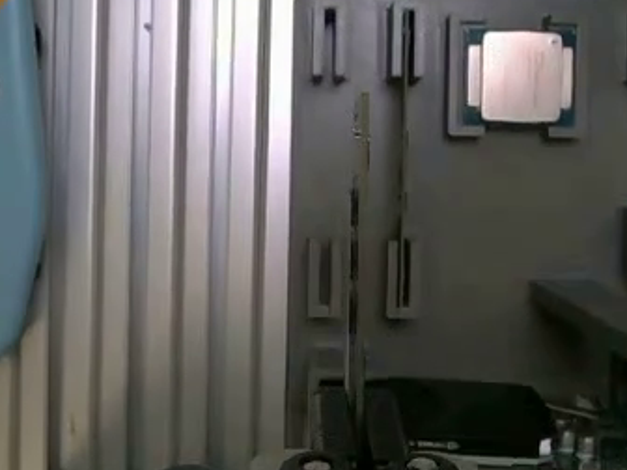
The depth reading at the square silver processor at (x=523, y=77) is 33.8 centimetres.
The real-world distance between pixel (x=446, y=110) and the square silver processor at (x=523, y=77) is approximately 3.8 centimetres.
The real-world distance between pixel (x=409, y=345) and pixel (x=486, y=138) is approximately 10.6 centimetres.
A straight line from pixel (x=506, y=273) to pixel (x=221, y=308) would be 14.1 centimetres long.
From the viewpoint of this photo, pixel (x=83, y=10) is 35.2 centimetres away.
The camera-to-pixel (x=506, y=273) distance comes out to 35.9 centimetres.
